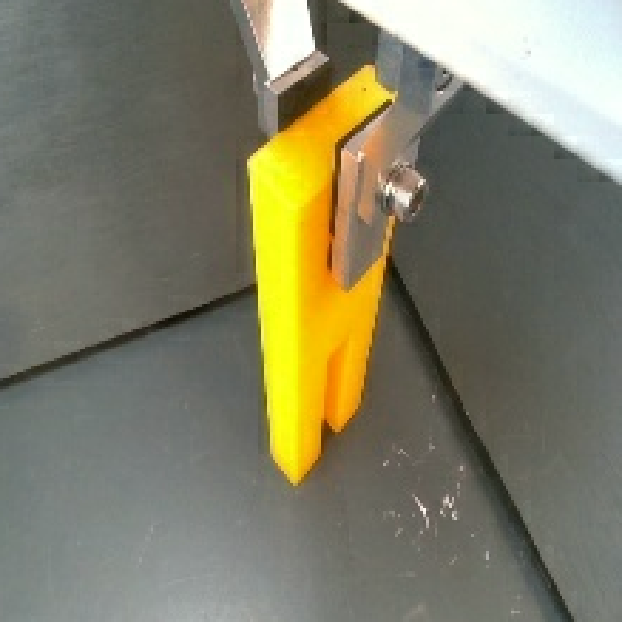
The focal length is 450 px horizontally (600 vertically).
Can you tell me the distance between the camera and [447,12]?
2.81 inches

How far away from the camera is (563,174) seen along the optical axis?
235 millimetres

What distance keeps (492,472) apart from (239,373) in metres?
0.147

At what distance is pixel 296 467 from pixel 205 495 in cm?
5.0

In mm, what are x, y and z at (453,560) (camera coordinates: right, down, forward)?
(71, 93, 221)

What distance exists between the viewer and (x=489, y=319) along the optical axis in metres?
0.246

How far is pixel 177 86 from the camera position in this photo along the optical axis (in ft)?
0.819

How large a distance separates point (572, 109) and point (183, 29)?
23.3 cm

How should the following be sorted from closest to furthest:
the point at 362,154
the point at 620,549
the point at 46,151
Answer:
the point at 362,154 → the point at 620,549 → the point at 46,151

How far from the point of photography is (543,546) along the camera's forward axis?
8.38 inches

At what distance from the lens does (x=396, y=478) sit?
0.239 metres

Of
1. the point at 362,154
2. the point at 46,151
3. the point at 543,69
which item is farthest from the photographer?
the point at 46,151

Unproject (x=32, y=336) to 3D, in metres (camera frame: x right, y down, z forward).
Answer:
(-0.158, 0.011, 0.245)

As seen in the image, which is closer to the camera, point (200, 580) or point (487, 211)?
point (200, 580)

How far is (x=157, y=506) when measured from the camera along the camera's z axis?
0.226 meters

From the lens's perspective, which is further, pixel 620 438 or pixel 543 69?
pixel 620 438

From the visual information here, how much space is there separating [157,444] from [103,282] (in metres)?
0.077

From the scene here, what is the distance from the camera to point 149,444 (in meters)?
0.240

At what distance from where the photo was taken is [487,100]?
0.884 ft

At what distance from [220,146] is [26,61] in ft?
0.340

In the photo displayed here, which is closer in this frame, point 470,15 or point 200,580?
point 470,15

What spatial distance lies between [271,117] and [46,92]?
0.165 meters

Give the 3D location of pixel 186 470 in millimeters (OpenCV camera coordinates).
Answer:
(-67, 64, 235)
